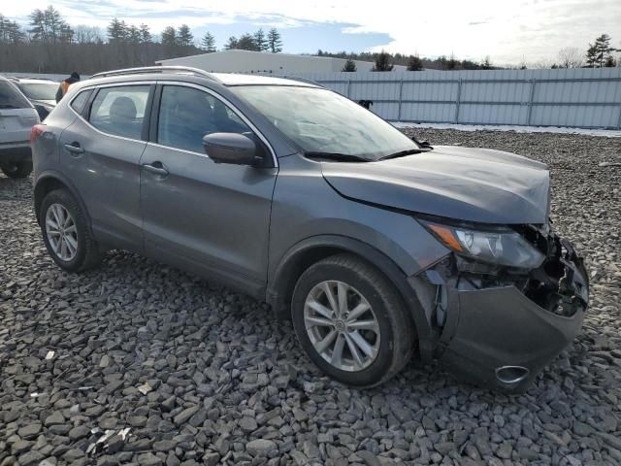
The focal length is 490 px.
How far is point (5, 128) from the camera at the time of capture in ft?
25.5

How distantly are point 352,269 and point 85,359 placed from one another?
1.81 meters

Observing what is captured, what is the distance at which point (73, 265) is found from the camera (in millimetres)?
4250

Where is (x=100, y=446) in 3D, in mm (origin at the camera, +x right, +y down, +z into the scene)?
(-1007, 1021, 2332)

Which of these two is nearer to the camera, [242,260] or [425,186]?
[425,186]

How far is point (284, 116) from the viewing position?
317 cm

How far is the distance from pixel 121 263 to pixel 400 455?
3.25 meters

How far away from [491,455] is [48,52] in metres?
87.3

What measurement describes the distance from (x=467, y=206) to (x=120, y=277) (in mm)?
3146

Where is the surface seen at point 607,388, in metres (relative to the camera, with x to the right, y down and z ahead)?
(1.72, 0.90, 2.82)

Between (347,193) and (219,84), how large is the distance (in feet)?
4.29

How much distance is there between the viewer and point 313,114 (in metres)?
3.41

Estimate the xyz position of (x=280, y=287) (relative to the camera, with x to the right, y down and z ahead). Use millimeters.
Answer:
(-176, 326, 2891)

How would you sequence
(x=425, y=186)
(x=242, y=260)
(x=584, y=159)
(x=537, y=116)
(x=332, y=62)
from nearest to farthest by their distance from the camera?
(x=425, y=186), (x=242, y=260), (x=584, y=159), (x=537, y=116), (x=332, y=62)

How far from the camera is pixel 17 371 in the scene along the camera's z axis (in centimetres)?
292

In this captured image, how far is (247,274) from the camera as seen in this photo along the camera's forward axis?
3.04 meters

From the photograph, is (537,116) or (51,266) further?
(537,116)

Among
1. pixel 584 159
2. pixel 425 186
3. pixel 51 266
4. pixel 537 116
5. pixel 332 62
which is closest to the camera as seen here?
pixel 425 186

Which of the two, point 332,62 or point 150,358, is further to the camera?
point 332,62

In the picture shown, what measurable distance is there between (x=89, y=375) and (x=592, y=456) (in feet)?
8.93

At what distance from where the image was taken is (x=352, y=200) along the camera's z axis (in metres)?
2.55

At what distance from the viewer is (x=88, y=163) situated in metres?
3.88

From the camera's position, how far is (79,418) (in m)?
2.51
